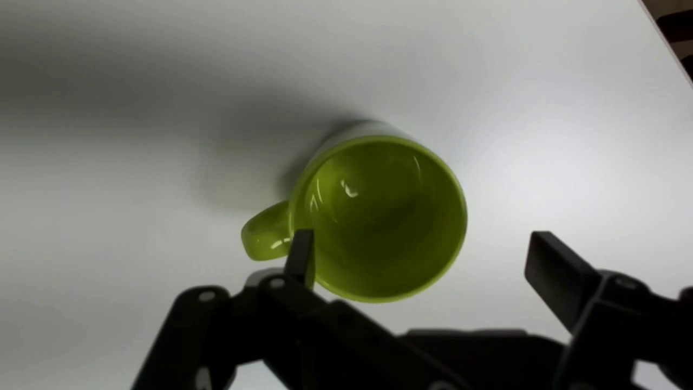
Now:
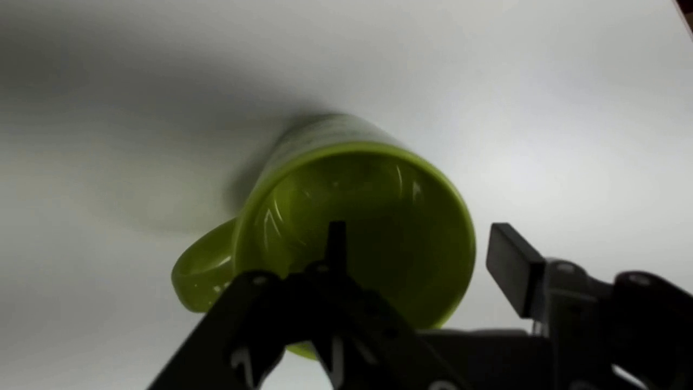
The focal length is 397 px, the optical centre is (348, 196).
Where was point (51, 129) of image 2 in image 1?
[149, 124]
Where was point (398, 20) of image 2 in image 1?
[424, 45]
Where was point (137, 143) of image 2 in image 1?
[212, 138]
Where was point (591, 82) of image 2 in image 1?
[592, 99]
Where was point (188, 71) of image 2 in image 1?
[255, 83]
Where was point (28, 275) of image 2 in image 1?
[121, 240]
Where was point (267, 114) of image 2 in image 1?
[314, 118]
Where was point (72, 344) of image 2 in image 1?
[148, 299]
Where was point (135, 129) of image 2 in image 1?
[211, 127]
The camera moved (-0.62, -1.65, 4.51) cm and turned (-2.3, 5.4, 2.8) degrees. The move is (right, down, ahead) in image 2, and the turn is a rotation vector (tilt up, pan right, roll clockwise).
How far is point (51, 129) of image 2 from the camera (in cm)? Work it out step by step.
Match in image 1: (149, 124)
Lens distortion: small
Without the rotation = (149, 124) rotated by (2.3, -5.4, -2.8) degrees = (94, 114)
Parallax in x = 94 − 51 = 43 px
Pixels from centre = 94 − 348 = -254 px
Depth = (focal length × move right − pixels from centre × move ahead) ÷ parallax = (397 × (-0.62) − (-254) × 4.51) ÷ 43 = (-246.14 − (-1145.54)) ÷ 43 = 899.4 ÷ 43 = 20.9 cm
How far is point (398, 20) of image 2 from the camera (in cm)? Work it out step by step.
Match in image 1: (424, 45)
Lens distortion: small
Without the rotation = (424, 45) rotated by (2.3, -5.4, -2.8) degrees = (379, 26)
Parallax in x = 379 − 398 = -19 px
Pixels from centre = 379 − 348 = 31 px
Depth = (focal length × move right − pixels from centre × move ahead) ÷ parallax = (397 × (-0.62) − 31 × 4.51) ÷ (-19) = (-246.14 − 139.81) ÷ (-19) = -385.95 ÷ (-19) = 20.3 cm
